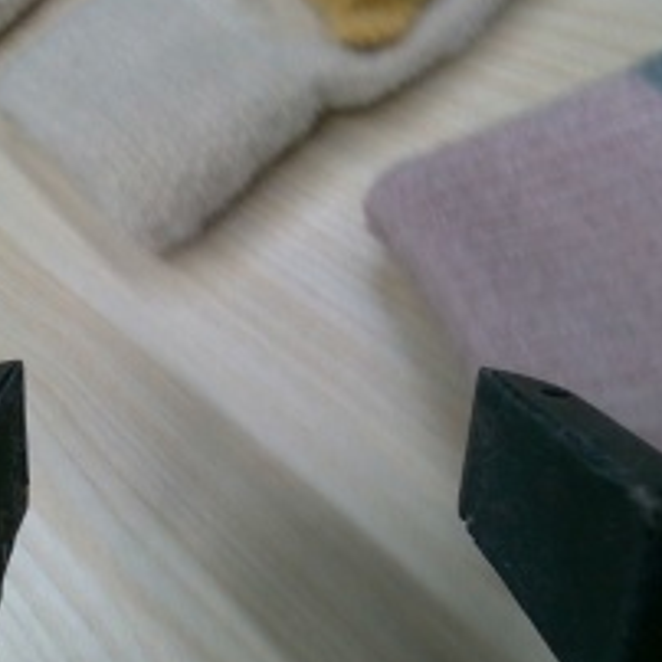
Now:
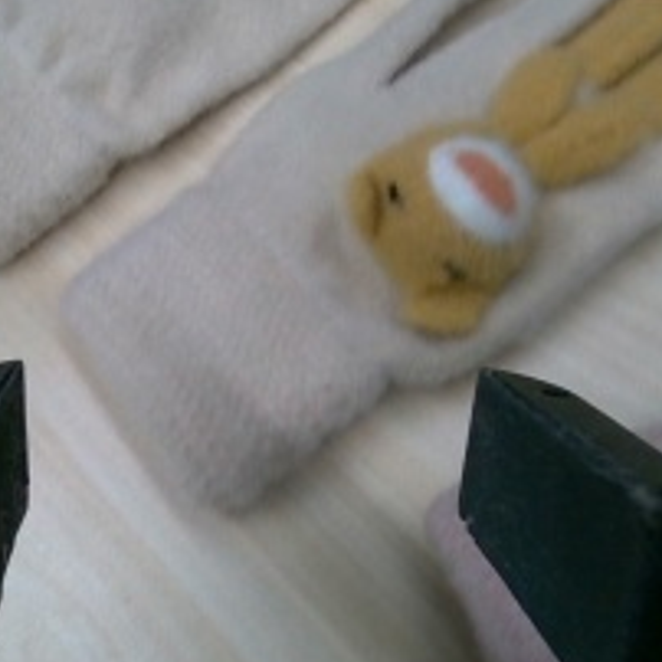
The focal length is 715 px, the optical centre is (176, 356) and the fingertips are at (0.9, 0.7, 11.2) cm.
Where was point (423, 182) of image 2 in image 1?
out of view
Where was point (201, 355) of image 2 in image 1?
[130, 96]
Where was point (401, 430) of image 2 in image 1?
[340, 162]
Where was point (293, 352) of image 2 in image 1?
[223, 81]
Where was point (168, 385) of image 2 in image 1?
[98, 125]
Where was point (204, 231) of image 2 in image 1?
[132, 0]
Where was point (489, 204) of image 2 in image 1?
out of view
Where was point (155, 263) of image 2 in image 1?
[84, 35]
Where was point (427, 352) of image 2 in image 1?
[359, 63]
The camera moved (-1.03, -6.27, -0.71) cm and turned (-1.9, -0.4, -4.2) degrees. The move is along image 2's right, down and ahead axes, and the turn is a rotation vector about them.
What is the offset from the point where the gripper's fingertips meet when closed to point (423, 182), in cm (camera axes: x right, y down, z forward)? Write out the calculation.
In image 1: out of view, so can't triangulate
Depth: about 14.9 cm
Right of the camera = (x - centre x) * depth / focal length = (423 - 176) * 14.9 / 715 = 5.1 cm
Down from the camera = (y - centre y) * depth / focal length = (182 - 356) * 14.9 / 715 = -3.6 cm
From the fingertips = (right, down, depth) - fingertips = (5.1, -3.6, 14.9) - (0.9, 0.7, 11.2) = (4.2, -4.3, 3.7) cm
Would the fingertips close on that exact spot? no
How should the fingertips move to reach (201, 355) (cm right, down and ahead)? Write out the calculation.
In image 1: (130, 96)
Lens distortion: small
Without the rotation = (130, 96) rotated by (1.9, 0.4, 4.2) degrees = (155, 66)
Parallax in y = 66 - 355 = -289 px
Pixels from centre = 66 - 356 = -290 px
Depth = (focal length * move down - pixels from centre * move ahead) / parallax = (715 * (-6.27) - (-290) * (-0.71)) / (-289) = (-4483.05 - 205.9) / (-289) = -4688.95 / (-289) = 16.2 cm
Right of the camera = (x - centre x) * depth / focal length = (201 - 176) * 16.2 / 715 = 0.6 cm
Down from the camera = (y - centre y) * depth / focal length = (355 - 356) * 16.2 / 715 = 0.0 cm
From the fingertips = (right, down, depth) - fingertips = (0.6, 0.0, 16.2) - (0.9, 0.7, 11.2) = (-0.3, -0.7, 5.0) cm
Would the fingertips close on that exact spot? no
